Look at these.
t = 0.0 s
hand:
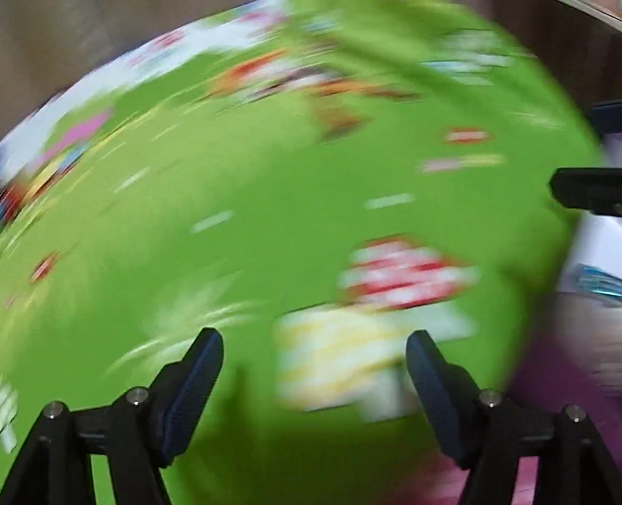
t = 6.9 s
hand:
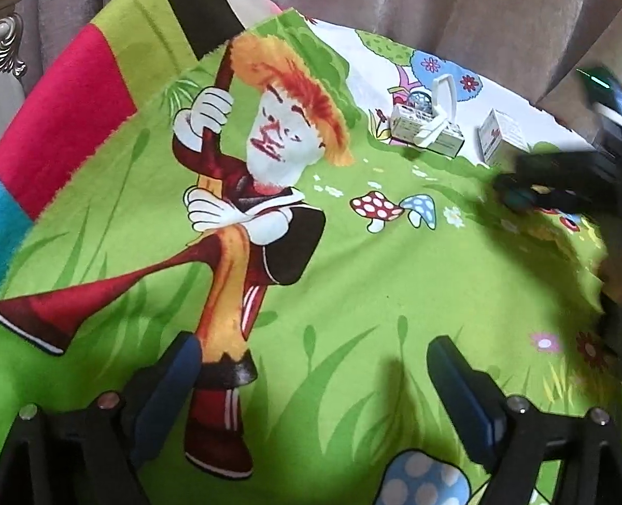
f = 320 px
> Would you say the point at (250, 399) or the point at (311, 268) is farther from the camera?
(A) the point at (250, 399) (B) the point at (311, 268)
B
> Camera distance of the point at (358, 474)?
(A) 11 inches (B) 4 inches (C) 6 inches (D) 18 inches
B
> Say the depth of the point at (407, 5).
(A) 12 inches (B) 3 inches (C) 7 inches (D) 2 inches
A
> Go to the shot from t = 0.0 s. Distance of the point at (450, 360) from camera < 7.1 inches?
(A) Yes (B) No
A
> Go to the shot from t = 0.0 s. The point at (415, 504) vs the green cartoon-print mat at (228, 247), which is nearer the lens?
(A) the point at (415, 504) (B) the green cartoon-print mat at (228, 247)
A
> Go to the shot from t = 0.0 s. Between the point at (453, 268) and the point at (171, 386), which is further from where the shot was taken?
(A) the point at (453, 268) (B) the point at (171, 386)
A
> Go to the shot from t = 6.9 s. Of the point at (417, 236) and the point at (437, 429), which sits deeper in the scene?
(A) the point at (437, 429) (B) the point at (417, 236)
B
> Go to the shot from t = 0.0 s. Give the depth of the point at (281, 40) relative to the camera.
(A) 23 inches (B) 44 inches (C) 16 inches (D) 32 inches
C
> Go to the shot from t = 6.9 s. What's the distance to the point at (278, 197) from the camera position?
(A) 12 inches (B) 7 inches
B
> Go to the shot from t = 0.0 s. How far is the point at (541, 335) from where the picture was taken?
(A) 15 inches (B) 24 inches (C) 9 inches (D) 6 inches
D
